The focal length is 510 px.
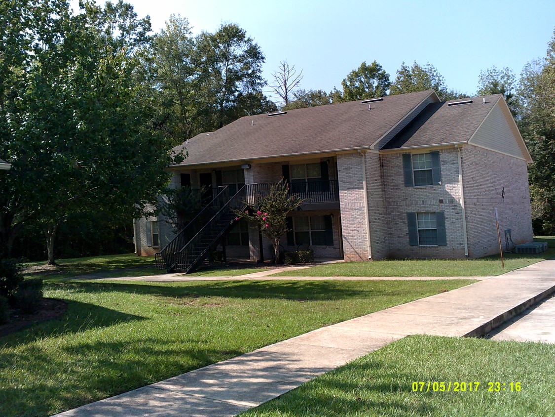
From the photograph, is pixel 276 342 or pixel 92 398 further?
pixel 276 342

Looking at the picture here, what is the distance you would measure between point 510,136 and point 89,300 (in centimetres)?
2420

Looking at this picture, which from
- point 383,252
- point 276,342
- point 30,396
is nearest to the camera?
point 30,396

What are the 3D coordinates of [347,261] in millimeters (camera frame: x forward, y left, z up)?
(22016, -3000, -2250)

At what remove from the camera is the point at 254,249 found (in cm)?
2505

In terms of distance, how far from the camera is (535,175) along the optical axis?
1399 inches

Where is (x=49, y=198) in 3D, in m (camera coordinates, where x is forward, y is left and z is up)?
(12.18, 5.40, 0.24)

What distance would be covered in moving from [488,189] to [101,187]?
17.8 meters

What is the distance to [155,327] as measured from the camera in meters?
8.55

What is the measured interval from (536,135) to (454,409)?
113ft

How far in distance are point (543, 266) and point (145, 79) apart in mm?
24087

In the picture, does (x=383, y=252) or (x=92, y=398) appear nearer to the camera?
(x=92, y=398)

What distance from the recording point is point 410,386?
17.7ft

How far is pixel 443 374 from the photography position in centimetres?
580

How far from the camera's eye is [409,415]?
15.2 ft

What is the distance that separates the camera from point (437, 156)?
21.6m

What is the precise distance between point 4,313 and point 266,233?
47.3ft

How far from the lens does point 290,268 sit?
69.7 feet

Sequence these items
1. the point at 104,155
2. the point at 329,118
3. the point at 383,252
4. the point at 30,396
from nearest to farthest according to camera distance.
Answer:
the point at 30,396 → the point at 104,155 → the point at 383,252 → the point at 329,118

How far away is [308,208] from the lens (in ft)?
76.0

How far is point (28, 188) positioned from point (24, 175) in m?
0.32

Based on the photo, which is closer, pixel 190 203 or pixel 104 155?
pixel 104 155

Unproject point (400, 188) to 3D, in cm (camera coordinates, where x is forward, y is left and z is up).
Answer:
(2241, -538, 87)
